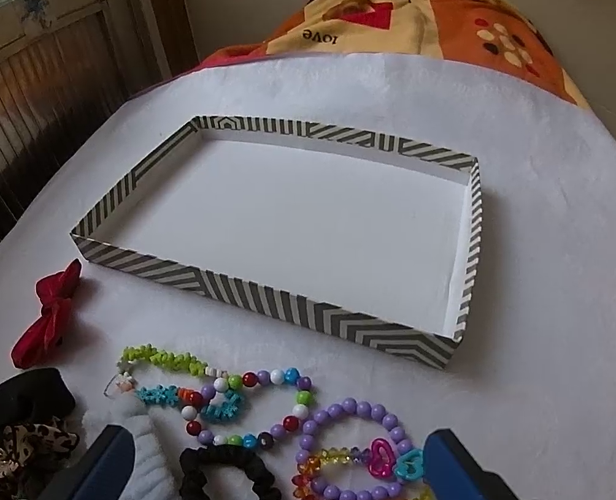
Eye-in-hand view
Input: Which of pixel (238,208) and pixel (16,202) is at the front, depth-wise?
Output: Pretty sure it's pixel (238,208).
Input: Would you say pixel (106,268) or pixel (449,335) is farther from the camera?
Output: The farther one is pixel (106,268).
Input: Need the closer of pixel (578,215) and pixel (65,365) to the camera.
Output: Pixel (65,365) is closest.
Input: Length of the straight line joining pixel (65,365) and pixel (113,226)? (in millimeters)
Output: The distance is about 152 mm.
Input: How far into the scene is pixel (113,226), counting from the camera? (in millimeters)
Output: Maybe 339 mm.
